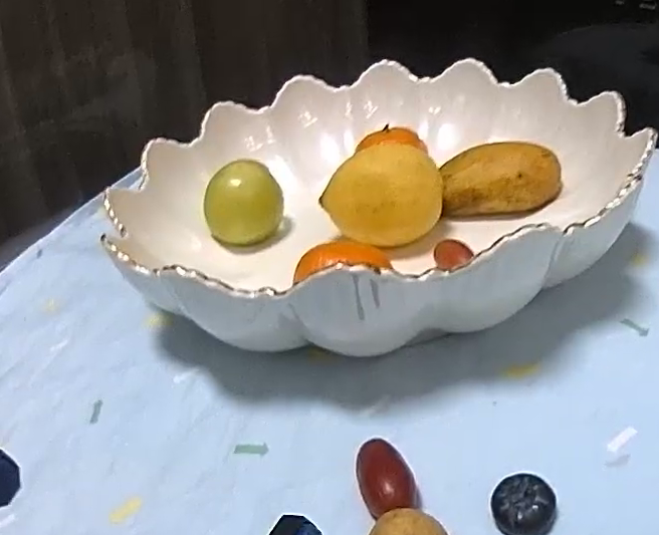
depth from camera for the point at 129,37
around 63.8 cm
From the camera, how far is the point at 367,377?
around 25.8 cm
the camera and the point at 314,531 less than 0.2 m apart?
yes
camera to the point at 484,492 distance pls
around 19.4 cm
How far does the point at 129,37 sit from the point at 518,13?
around 41.8 cm
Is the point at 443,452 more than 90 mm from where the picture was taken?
yes
